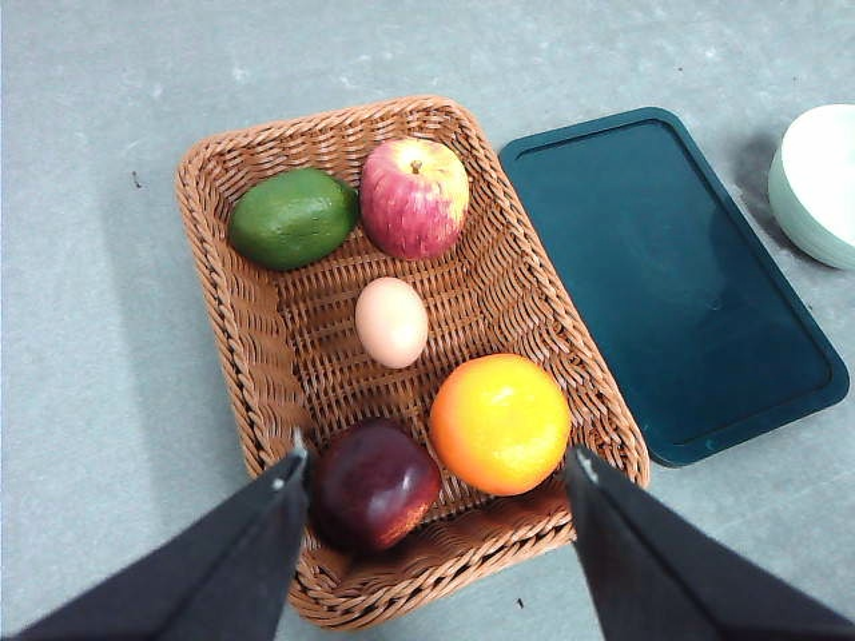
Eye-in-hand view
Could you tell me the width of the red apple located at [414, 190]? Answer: Approximately 0.067 metres.
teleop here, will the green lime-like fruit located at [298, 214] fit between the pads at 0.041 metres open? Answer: No.
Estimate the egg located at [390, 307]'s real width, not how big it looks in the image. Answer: Approximately 0.043 metres.
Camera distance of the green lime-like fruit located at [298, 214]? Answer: Approximately 0.369 metres.
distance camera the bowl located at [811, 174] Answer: Approximately 0.508 metres.
